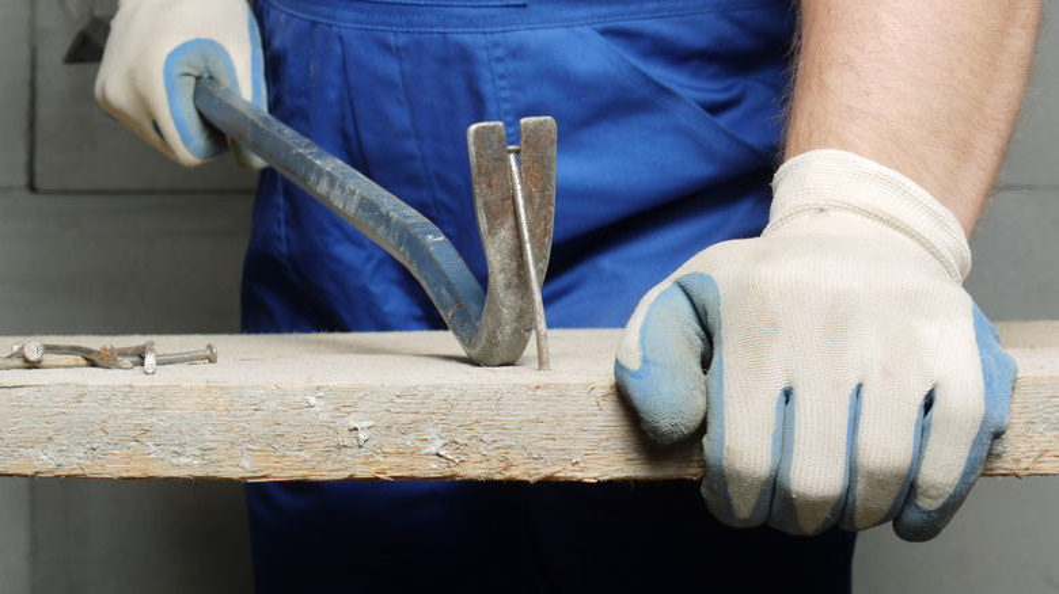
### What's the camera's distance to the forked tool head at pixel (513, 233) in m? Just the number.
0.679

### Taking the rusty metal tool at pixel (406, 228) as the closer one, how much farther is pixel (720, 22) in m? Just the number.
0.151

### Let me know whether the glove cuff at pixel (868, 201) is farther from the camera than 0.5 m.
Yes

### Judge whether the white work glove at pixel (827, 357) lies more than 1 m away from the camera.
No

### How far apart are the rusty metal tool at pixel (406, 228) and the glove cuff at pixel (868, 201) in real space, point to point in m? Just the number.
0.208

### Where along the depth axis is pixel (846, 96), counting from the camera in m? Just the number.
0.707

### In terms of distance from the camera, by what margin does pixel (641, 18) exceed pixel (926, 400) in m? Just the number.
0.267

